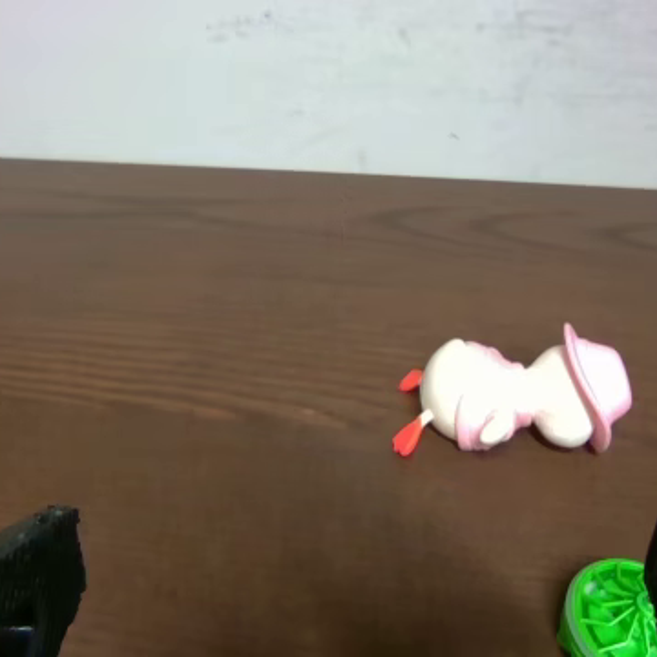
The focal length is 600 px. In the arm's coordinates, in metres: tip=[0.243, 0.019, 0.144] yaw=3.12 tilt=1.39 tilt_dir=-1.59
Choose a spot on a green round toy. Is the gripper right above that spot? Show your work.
Green round toy: pixel (610, 619)
Going straight down, the gripper lands: below the image
Error right in the image ≈ 0.098 m
Error up in the image ≈ 0.056 m
Image right, in the arm's axes = (cos(yaw), sin(yaw)) = (cos(3.12), sin(3.12)) = (-1.000, 0.022)
Image up, in the arm's axes = (-sin(yaw), cos(yaw)) = (-0.022, -1.000)
Move = error right × image right + error up × image up = 0.098 × (-1.000, 0.022) + 0.056 × (-0.022, -1.000) = (-0.099, -0.054) m
Target = tip + move = (0.243, 0.019) + (-0.099, -0.054) = (0.144, -0.035) m
Distance to move = √((-0.099)² + (-0.054)²) = 0.113 m
Lined up (within 0.02 m)? 0.113 ≥ 0.02, so no
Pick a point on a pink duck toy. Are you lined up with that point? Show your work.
Pink duck toy: pixel (488, 395)
Going straight down, the gripper lands: below the image
Error right in the image ≈ 0.068 m
Error up in the image ≈ 0.165 m
Image right, in the arm's axes = (cos(yaw), sin(yaw)) = (cos(3.12), sin(3.12)) = (-1.000, 0.022)
Image up, in the arm's axes = (-sin(yaw), cos(yaw)) = (-0.022, -1.000)
Move = error right × image right + error up × image up = 0.068 × (-1.000, 0.022) + 0.165 × (-0.022, -1.000) = (-0.072, -0.164) m
Target = tip + move = (0.243, 0.019) + (-0.072, -0.164) = (0.171, -0.145) m
Distance to move = √((-0.072)² + (-0.164)²) = 0.179 m
Lined up (within 0.02 m)? 0.179 ≥ 0.02, so no
